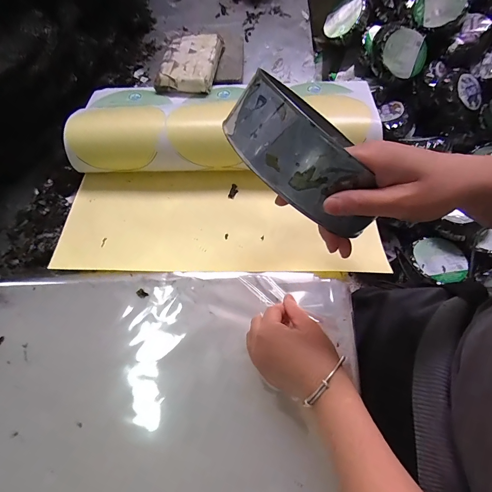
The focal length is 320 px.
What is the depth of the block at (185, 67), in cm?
59.9
